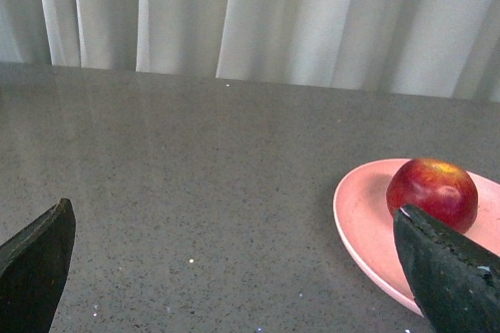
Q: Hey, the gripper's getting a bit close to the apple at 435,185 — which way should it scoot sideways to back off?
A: left
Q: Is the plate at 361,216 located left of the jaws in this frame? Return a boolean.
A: false
